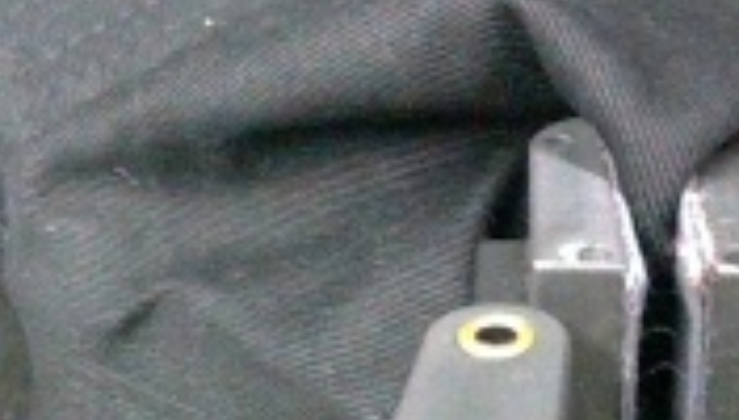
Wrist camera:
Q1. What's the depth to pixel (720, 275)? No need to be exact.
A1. 7 cm

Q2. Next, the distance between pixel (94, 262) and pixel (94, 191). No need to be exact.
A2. 1 cm

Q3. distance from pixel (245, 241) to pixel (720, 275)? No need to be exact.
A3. 6 cm

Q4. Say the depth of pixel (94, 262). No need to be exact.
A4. 12 cm

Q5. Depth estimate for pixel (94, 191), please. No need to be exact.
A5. 12 cm

